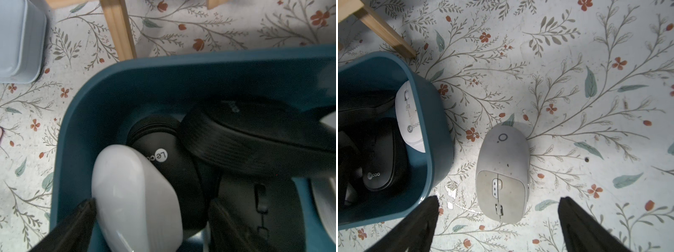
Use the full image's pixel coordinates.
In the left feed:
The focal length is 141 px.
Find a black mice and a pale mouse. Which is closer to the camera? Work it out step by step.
Black mice: pixel (178, 168), depth ≈ 10.4 cm
Pale mouse: pixel (136, 196), depth ≈ 8.0 cm
Compare the depths: 8.0 < 10.4
Closer to the camera: pale mouse
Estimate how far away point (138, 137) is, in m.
0.113
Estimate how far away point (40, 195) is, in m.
0.168
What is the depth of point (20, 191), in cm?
17.5
